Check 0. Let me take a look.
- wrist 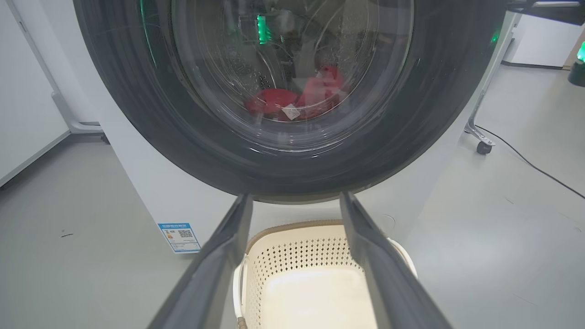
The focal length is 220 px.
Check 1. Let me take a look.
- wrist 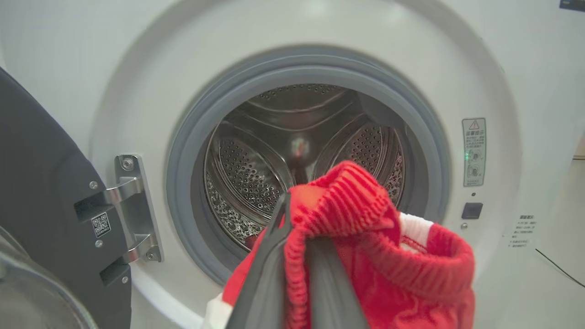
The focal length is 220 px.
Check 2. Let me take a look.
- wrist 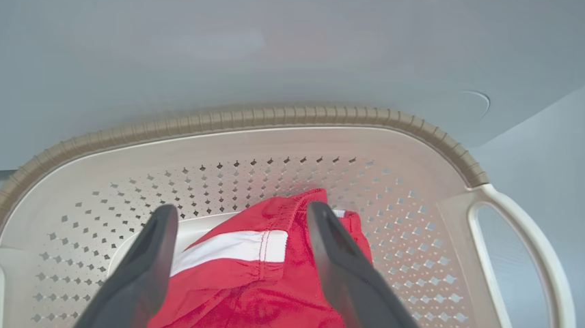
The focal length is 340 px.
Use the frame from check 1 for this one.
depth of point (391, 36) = 191 mm
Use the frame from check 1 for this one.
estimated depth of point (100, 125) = 202 mm
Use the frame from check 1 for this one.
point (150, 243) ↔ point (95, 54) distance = 199 mm
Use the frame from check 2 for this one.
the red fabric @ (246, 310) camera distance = 223 mm
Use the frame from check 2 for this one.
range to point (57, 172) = 159 mm
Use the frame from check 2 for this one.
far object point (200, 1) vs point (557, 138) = point (557, 138)
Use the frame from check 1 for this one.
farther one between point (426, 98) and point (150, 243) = point (150, 243)
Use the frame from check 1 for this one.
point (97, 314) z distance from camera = 179 mm
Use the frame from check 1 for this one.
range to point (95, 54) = 184 mm
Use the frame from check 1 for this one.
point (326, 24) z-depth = 190 mm
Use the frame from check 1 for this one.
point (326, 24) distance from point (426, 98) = 116 mm
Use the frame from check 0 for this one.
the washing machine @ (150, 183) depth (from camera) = 365 mm
